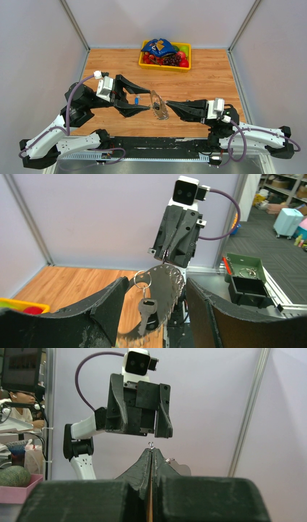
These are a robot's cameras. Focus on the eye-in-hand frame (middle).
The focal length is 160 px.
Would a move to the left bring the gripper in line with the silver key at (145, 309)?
yes
